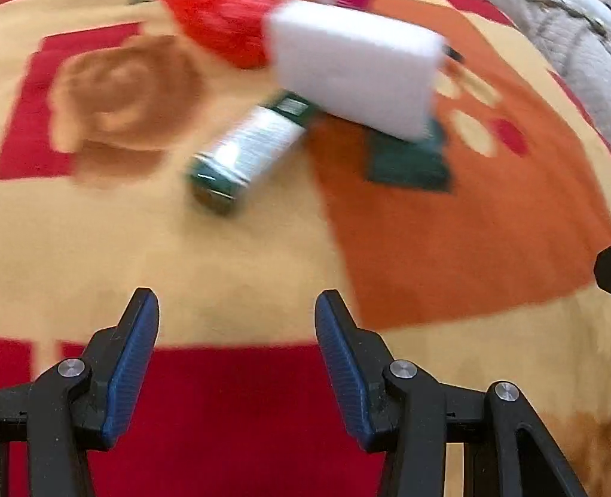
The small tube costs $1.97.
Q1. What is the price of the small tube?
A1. $1.97

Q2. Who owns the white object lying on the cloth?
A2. The photo can't show who owns it, so I can't tell.

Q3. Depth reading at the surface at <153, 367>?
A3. ~12.6 centimeters

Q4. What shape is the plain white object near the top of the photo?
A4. A rectangular block

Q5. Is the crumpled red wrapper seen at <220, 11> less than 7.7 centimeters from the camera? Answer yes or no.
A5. no

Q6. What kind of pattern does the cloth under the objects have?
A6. Bold patches and rounded shapes

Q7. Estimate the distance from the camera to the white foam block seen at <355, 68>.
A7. ~16.2 centimeters

